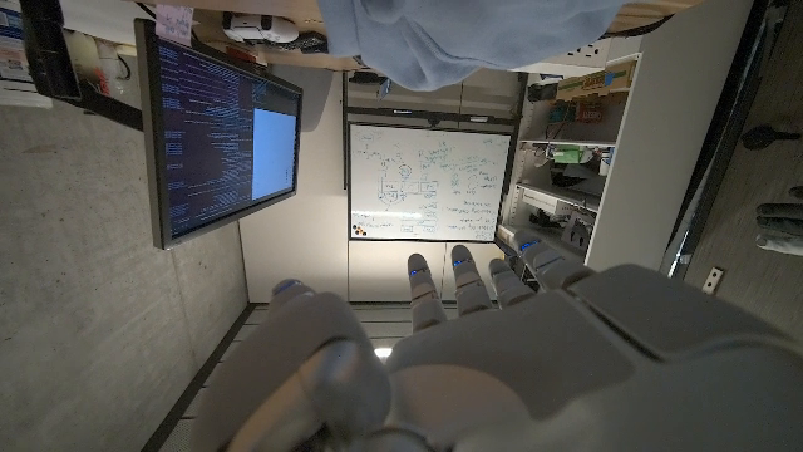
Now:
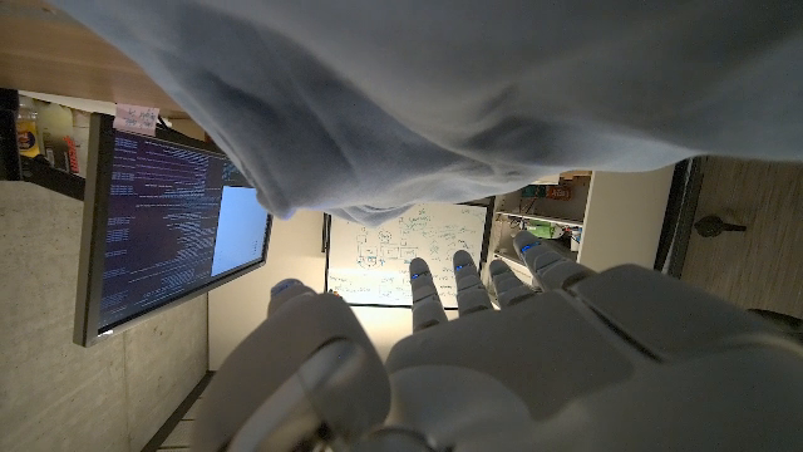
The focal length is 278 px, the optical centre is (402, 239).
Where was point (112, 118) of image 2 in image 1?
[153, 24]
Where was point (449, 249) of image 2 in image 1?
[470, 182]
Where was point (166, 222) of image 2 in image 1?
[210, 141]
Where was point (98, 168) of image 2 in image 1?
[149, 78]
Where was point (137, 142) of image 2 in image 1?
[177, 53]
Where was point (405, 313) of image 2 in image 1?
[427, 246]
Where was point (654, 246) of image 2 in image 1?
[691, 165]
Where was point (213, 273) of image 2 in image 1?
[254, 196]
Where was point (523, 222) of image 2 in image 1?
[550, 149]
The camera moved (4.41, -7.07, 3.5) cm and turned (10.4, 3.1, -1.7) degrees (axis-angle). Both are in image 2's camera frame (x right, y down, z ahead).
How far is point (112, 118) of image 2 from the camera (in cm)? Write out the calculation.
Same point in image 1: (153, 24)
Lens distortion: small, but non-square pixels can throw off triangulation
Depth ≈ 44.9 cm
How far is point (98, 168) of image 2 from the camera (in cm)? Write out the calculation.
Same point in image 1: (149, 78)
Lens distortion: small, but non-square pixels can throw off triangulation
Depth ≈ 44.6 cm
